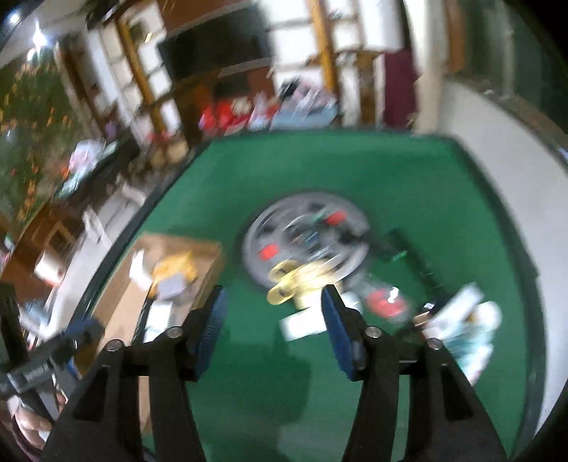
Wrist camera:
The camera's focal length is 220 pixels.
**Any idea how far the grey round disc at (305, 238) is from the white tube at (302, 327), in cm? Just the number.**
13.9

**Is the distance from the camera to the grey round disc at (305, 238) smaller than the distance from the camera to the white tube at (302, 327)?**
No.

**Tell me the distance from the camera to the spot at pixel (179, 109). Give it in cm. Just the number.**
81.0

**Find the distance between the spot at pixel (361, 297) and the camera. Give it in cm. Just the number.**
25.3

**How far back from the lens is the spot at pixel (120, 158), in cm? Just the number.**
136.6

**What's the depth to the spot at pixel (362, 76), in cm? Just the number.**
87.9

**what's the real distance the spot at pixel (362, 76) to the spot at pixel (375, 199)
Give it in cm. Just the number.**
98.4

